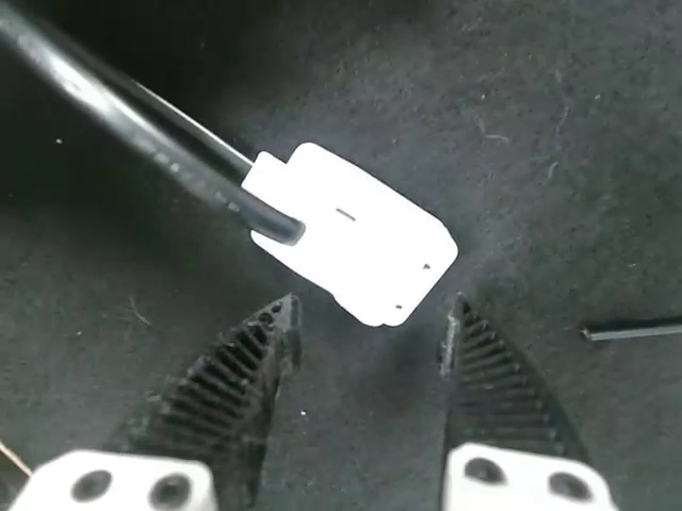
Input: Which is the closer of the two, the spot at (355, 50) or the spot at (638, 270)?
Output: spot at (355, 50)
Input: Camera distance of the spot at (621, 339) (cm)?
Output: 15.5
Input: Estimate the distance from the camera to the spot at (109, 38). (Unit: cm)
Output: 12.4
